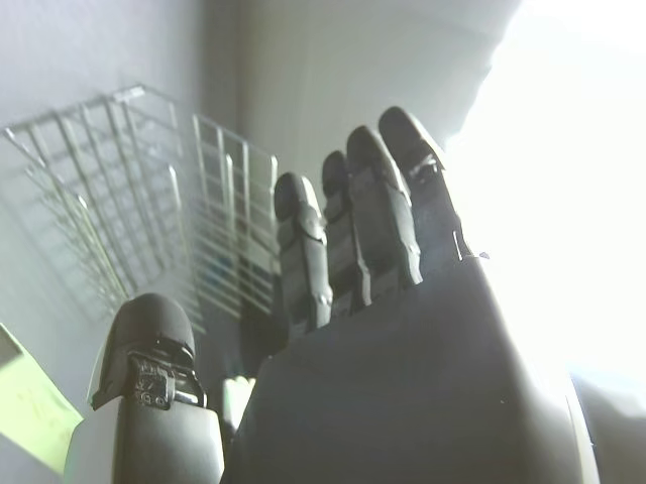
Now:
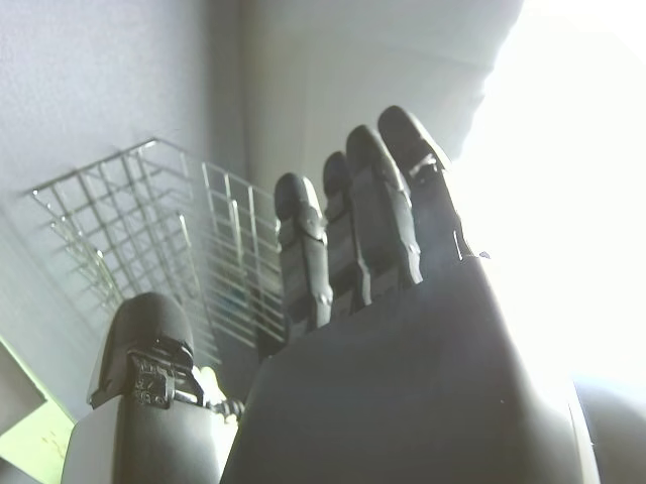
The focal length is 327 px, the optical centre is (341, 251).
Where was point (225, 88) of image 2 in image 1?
[219, 38]
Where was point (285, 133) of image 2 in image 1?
[280, 93]
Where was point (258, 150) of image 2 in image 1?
[251, 110]
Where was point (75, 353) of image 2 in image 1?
[51, 312]
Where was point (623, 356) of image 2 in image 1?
[597, 338]
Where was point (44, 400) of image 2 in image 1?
[20, 353]
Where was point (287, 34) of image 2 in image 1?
out of view
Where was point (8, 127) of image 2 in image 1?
out of view
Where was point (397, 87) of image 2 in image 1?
[402, 50]
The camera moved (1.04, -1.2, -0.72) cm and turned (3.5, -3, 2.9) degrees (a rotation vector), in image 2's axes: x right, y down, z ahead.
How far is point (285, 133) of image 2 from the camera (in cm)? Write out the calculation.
Match in image 1: (280, 93)
Lens distortion: small
Without the rotation = (280, 93) rotated by (-3.5, 3, -2.9) degrees = (292, 121)
Shift in y = 121 - 133 = -12 px
Pixels from centre = 121 - 251 = -130 px
Depth = (focal length × move down - pixels from centre × move ahead) / shift = (327 × (-1.2) - (-130) × (-0.72)) / (-12) = (-392.4 - 93.6) / (-12) = -486 / (-12) = 40.5 cm
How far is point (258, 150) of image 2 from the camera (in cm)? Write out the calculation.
Match in image 1: (251, 110)
Lens distortion: small
Without the rotation = (251, 110) rotated by (-3.5, 3, -2.9) degrees = (265, 139)
Shift in y = 139 - 150 = -11 px
Pixels from centre = 139 - 251 = -112 px
Depth = (focal length × move down - pixels from centre × move ahead) / shift = (327 × (-1.2) - (-112) × (-0.72)) / (-11) = (-392.4 - 80.64) / (-11) = -473.04 / (-11) = 43.0 cm
